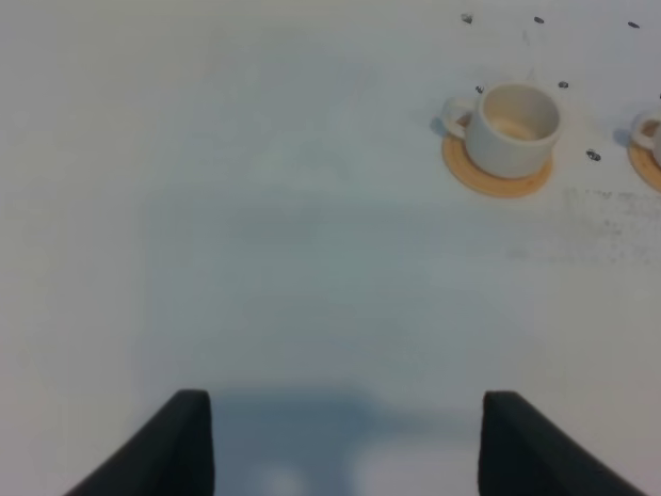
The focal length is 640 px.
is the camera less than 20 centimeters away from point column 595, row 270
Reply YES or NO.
NO.
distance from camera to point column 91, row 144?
42.1 centimeters.
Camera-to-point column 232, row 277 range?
37.1 centimeters.
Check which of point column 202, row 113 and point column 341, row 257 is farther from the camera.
Point column 202, row 113.
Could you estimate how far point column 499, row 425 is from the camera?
10.3 centimeters.
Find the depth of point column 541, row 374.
34.7 centimeters.
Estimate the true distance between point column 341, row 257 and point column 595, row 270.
15.3 centimeters.
